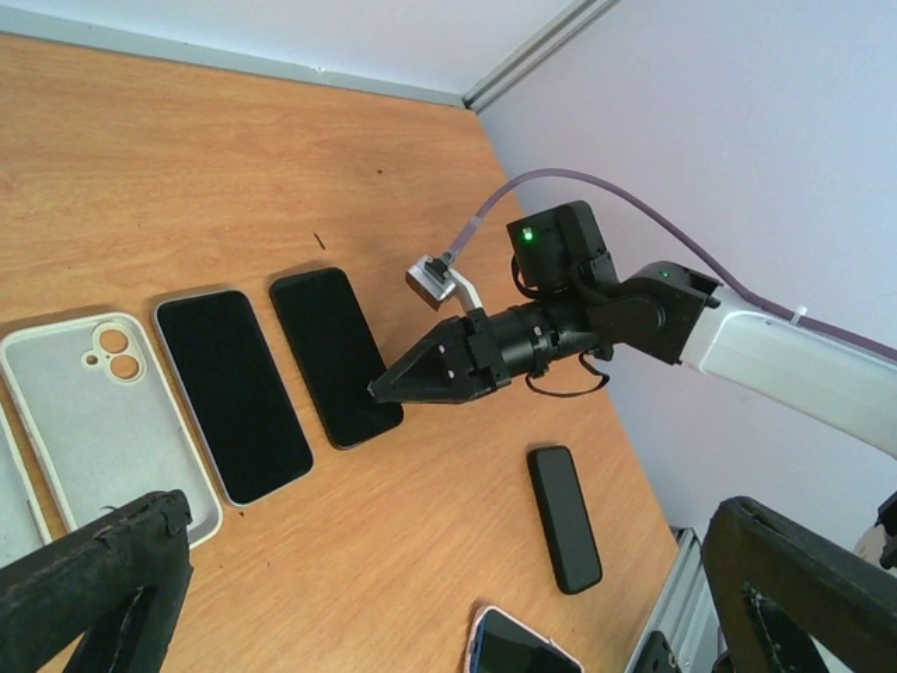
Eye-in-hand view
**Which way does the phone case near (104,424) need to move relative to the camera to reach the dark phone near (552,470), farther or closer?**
Farther.

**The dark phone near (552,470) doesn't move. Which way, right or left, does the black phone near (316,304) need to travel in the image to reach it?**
Right.

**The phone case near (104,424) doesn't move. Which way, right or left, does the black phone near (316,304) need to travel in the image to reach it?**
Left.

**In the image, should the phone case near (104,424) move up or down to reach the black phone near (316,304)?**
Up.

